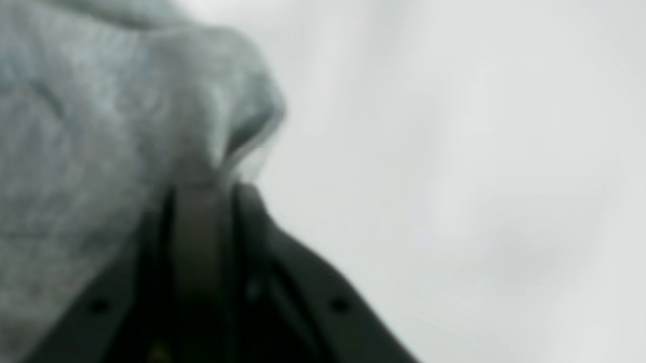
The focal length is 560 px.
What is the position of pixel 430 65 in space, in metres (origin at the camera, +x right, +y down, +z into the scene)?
(0.038, -0.043, 0.227)

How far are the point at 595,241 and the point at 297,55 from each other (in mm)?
127

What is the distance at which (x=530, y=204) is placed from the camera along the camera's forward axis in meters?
0.218

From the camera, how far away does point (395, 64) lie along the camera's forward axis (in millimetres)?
224

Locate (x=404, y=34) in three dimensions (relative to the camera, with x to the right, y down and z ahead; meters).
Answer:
(0.029, -0.054, 0.228)

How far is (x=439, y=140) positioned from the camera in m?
0.218

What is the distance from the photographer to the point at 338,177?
0.204 metres

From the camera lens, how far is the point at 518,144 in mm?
225

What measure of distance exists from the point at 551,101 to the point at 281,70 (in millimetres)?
103

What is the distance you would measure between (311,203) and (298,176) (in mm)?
11

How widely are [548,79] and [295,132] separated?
0.101 m

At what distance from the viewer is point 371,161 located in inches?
8.24

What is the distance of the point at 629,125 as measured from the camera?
0.238 metres

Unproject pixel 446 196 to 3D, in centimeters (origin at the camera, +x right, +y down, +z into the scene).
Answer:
(4.3, 0.6, 21.2)

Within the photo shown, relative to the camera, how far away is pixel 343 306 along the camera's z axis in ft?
0.280

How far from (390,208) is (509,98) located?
6.5 centimetres

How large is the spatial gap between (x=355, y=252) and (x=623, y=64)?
0.437ft

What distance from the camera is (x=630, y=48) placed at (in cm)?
25.0
